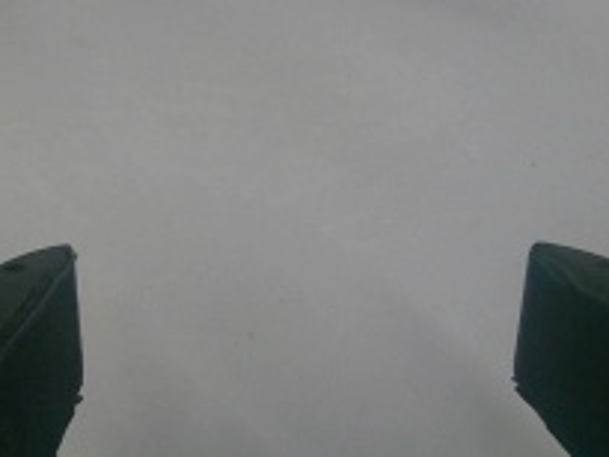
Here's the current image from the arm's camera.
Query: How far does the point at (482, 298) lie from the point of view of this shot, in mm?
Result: About 182 millimetres.
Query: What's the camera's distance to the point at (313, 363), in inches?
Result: About 6.4 inches.
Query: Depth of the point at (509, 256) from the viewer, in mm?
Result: About 193 millimetres.
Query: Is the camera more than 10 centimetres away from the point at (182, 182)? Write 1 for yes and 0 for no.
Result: 1
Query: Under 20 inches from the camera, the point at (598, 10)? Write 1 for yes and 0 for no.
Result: 1
